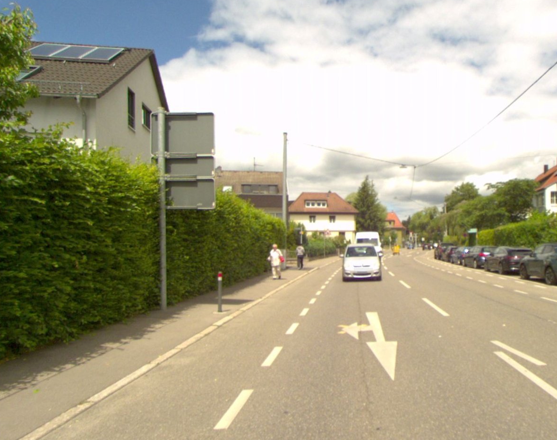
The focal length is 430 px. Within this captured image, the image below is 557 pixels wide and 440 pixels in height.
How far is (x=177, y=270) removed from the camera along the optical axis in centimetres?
1133

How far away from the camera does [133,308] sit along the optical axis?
9294mm

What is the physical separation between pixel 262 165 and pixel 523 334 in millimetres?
49136

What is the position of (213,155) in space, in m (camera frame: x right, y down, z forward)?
(-1.36, -1.47, 10.59)

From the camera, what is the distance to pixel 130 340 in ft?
26.5

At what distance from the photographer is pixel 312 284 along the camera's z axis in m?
18.1

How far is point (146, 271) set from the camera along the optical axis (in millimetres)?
9749

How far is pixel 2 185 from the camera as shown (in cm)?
598

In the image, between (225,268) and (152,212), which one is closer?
(152,212)

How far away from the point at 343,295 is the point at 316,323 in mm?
4936

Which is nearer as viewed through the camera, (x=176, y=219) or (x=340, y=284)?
(x=176, y=219)

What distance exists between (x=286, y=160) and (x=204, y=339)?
74.1 ft

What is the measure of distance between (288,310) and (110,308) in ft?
14.4

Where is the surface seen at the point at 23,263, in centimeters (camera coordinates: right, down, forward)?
(-321, 60, 634)

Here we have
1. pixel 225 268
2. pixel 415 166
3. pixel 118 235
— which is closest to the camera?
pixel 118 235

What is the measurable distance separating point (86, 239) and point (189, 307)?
482 centimetres

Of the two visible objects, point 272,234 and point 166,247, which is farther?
point 272,234

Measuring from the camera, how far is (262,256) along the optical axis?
2163 centimetres

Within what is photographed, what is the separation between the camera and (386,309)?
34.3 feet

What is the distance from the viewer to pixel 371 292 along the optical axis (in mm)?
14109

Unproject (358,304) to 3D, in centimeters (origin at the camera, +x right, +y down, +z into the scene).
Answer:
(232, 234, 1164)

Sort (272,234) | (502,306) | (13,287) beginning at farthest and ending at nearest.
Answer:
(272,234) > (502,306) > (13,287)

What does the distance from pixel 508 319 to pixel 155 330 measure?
7213 mm
